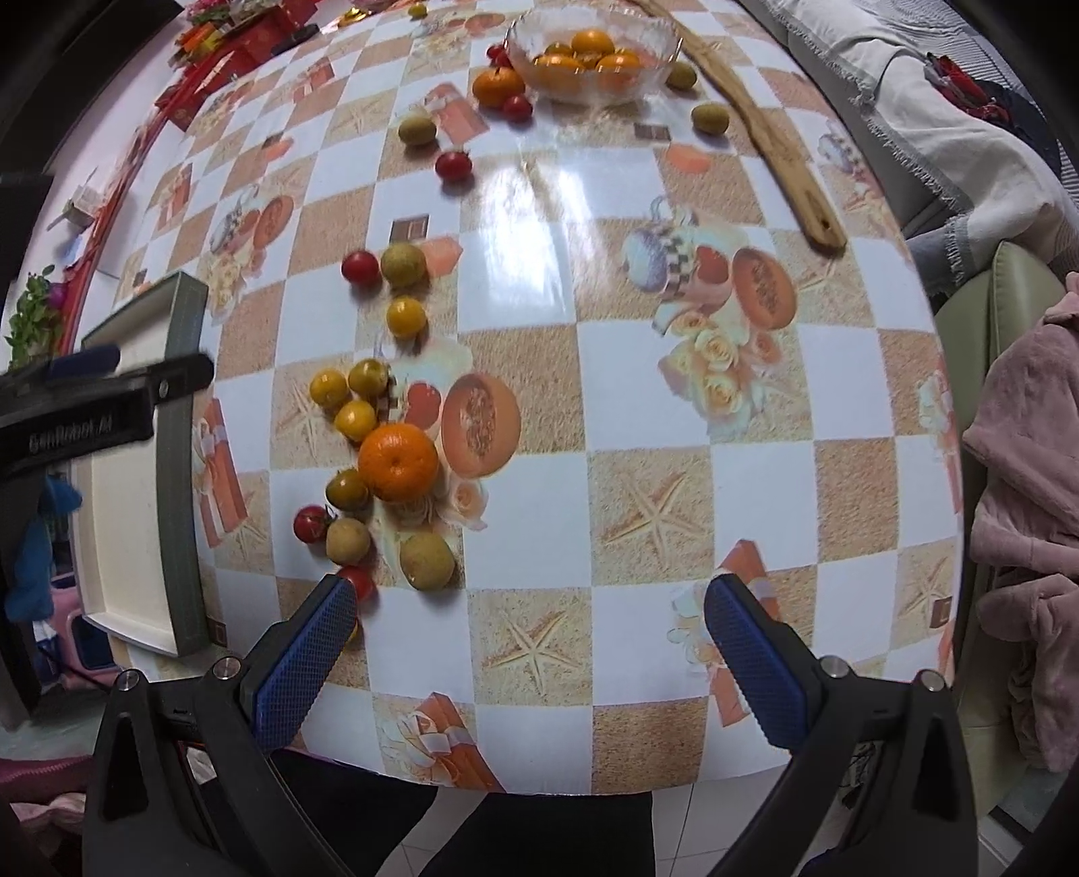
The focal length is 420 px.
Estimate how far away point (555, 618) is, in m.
0.20
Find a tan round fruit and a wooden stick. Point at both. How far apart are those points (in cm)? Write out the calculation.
Tan round fruit: pixel (429, 564), depth ≈ 18.9 cm
Wooden stick: pixel (818, 220), depth ≈ 18.2 cm
Offset in the image plane ≈ 30.5 cm
Depth offset = 18.9 − 18.2 = 0.7 cm
Straight-line distance = √(offset in the image plane² + depth offset²) = √(30.5² + 0.7²) = 30.5 cm
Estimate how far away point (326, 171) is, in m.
0.24
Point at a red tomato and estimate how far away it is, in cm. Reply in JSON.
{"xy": [361, 577], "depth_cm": 20.0}
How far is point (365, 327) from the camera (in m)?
0.22
